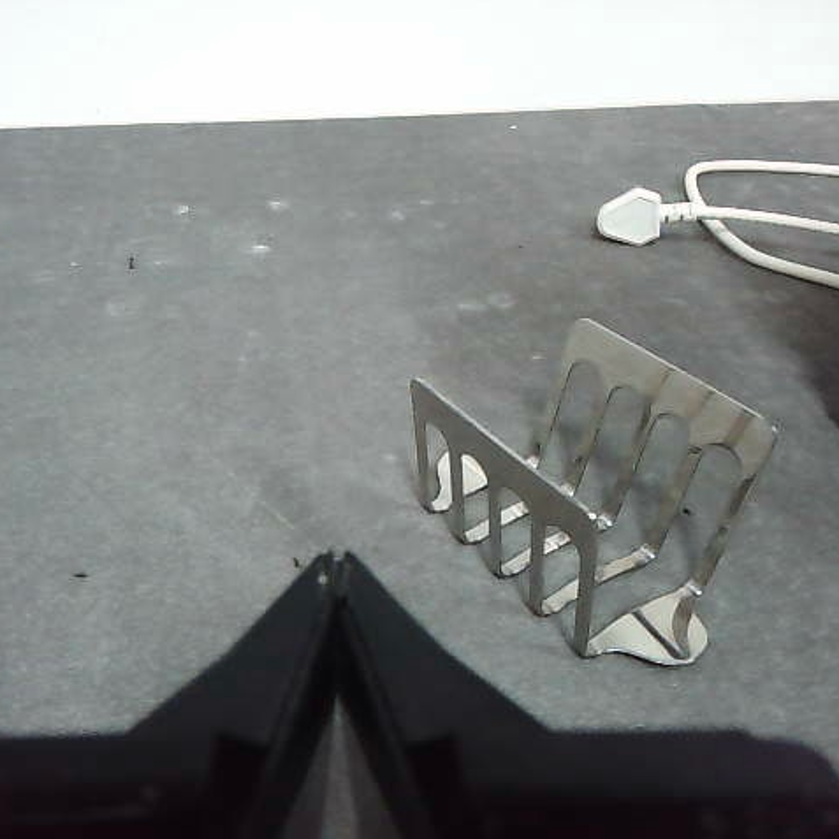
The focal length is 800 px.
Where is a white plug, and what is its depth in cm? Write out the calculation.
Location: (628, 218)
Edge pixels: (628, 190), (628, 243)
Span in pixels = 243 - 190 = 53 px
Physical span: about 3.2 cm
Distance from the camera = focal length * physical span / span in pixels = 800 * 3.2 / 53 = 48.3 cm
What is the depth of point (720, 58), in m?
0.729
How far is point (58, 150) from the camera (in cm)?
62.3
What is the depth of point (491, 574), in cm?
27.3
